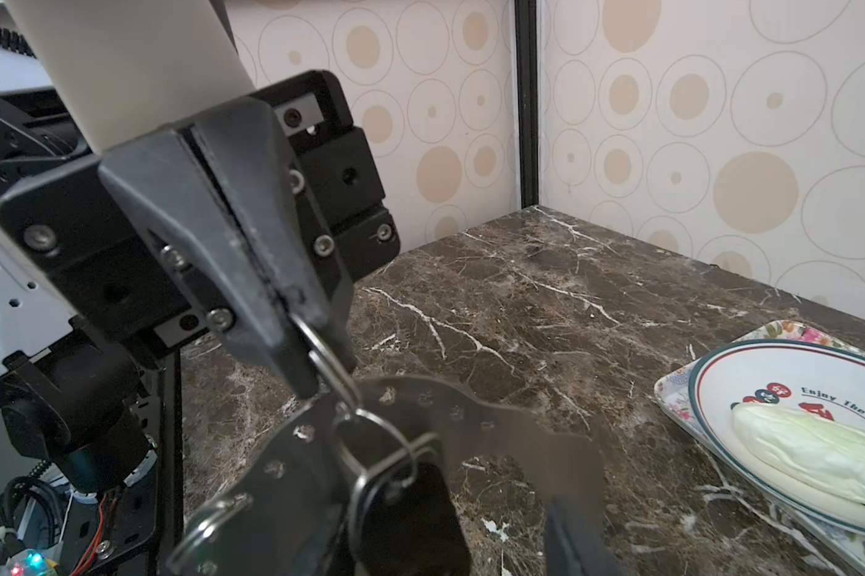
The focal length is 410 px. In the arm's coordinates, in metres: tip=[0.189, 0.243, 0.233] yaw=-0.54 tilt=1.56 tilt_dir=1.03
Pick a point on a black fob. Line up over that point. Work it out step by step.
Black fob: at (411, 543)
Where the gripper would land: (450, 525)
Error right in the picture ~ -0.006 m
Error up in the picture ~ -0.012 m
Picture right, in the arm's axes = (cos(yaw), sin(yaw)) = (cos(-0.54), sin(-0.54)) = (0.858, -0.514)
Picture up, in the arm's axes = (-sin(yaw), cos(yaw)) = (0.514, 0.858)
Move = error right * picture right + error up * picture up = -0.006 * (0.858, -0.514) + (-0.012) * (0.514, 0.858) = (-0.011, -0.007) m
New position = tip + move = (0.189, 0.243) + (-0.011, -0.007) = (0.178, 0.236) m
Distance to move = sqrt((-0.011)**2 + (-0.007)**2) = 0.013 m
Lined up already (within 0.02 m)? 0.013 < 0.02, so yes
